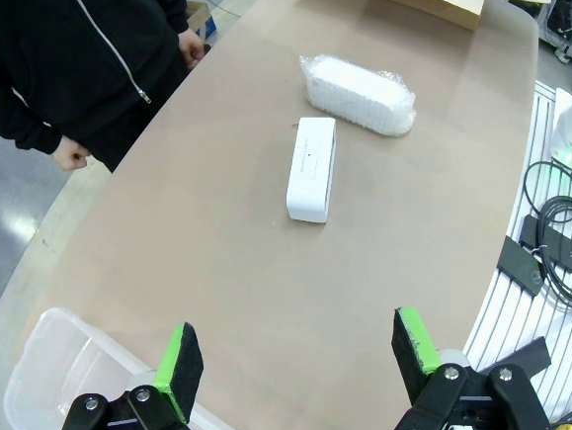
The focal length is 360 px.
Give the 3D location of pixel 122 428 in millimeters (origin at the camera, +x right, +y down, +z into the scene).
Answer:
(-46, 61, 81)

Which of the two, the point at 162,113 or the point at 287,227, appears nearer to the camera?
the point at 287,227

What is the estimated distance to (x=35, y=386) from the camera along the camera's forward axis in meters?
0.376

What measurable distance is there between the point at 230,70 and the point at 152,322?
1.463ft

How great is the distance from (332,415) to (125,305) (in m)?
0.324

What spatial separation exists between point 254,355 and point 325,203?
21.3 cm

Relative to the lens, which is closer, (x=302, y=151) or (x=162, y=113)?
(x=302, y=151)

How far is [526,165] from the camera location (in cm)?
64.1

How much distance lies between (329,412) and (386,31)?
651 mm

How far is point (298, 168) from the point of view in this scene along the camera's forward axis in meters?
0.443

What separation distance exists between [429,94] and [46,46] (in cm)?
65.9

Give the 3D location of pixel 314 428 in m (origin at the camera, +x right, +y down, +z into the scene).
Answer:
(0.038, 0.267, 0.393)

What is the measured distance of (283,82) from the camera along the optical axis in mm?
584

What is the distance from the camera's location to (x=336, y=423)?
39.3 centimetres

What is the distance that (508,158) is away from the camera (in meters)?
0.494

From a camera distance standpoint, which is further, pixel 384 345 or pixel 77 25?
pixel 77 25

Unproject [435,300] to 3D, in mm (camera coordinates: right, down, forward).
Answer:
(197, 111, 435)

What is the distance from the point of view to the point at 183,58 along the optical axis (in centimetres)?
74.7

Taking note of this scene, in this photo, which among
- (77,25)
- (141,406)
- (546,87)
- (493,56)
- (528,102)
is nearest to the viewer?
(141,406)

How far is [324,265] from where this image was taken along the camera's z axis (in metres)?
0.467

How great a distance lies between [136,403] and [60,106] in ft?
2.174

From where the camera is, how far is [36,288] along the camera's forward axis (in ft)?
4.845

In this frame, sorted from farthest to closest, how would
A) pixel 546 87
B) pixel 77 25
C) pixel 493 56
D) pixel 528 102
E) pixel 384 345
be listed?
pixel 546 87 → pixel 493 56 → pixel 528 102 → pixel 77 25 → pixel 384 345
